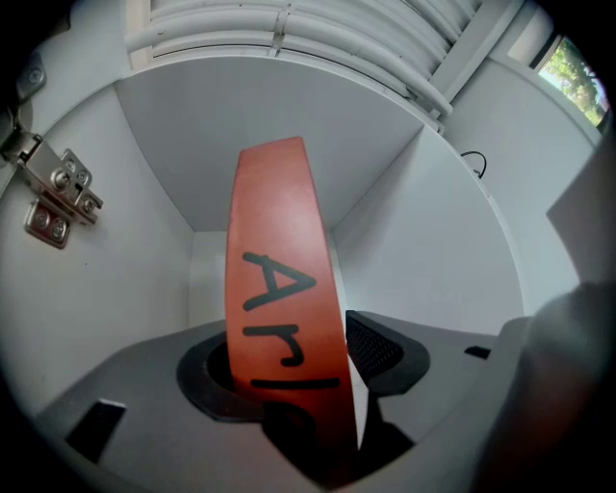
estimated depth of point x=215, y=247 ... 23 cm
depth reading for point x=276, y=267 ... 5 cm
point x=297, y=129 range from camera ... 11 cm
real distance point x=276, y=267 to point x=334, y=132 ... 14 cm
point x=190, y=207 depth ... 17 cm
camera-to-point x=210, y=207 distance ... 18 cm
